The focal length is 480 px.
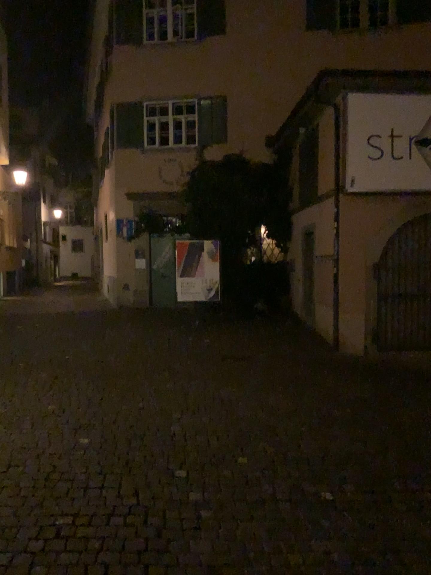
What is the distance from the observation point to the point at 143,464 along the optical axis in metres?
3.57

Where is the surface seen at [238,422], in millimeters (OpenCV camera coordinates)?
(225, 1353, 4582)

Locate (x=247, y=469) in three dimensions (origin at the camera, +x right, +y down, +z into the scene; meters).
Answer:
(0.24, 1.42, 3.61)

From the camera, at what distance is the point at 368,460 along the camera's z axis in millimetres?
3893

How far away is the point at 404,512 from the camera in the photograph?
3.15m

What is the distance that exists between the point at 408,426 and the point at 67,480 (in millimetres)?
3196

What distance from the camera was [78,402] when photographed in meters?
4.84

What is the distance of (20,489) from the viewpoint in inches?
122

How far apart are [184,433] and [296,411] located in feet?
4.37

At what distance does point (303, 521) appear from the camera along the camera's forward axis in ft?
9.68

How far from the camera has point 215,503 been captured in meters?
3.10

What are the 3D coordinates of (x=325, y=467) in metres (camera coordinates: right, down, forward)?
(0.87, 1.45, 3.73)

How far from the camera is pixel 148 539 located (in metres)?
2.65

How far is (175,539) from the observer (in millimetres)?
2676
